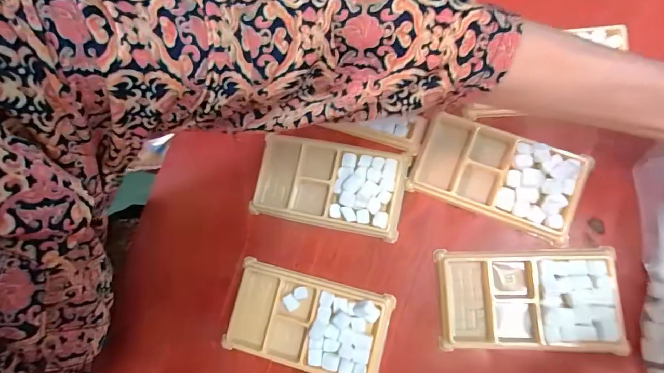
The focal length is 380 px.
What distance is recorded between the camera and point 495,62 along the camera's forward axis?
0.660 ft

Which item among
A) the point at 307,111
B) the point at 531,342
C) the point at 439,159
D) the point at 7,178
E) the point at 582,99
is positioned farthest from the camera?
the point at 439,159

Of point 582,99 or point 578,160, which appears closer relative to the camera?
point 582,99

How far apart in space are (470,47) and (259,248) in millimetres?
245

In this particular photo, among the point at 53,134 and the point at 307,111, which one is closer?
the point at 53,134

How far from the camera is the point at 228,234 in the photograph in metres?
0.36

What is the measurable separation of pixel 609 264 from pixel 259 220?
0.29 meters

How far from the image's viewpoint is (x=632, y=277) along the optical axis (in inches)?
11.91

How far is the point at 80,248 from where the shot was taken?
249 millimetres

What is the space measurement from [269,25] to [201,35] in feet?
0.11

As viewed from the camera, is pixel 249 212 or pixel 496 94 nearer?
pixel 496 94

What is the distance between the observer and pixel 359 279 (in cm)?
33.4

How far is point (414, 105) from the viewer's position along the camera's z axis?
23.1cm

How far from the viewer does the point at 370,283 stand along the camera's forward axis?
332mm

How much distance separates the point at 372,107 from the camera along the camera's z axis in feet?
0.80

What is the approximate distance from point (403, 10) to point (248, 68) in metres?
0.09

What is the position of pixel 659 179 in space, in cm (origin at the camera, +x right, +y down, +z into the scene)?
(23.8, -0.5, 27.6)

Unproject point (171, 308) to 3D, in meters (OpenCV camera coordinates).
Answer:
(-0.152, 0.115, 0.358)

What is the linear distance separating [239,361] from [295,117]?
224 millimetres

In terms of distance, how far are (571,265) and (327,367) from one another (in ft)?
0.70

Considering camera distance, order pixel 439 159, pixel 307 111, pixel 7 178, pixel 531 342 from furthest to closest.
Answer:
pixel 439 159
pixel 531 342
pixel 307 111
pixel 7 178

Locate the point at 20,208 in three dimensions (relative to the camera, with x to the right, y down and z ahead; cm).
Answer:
(-14.4, 1.0, 17.5)

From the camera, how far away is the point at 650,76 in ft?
0.62
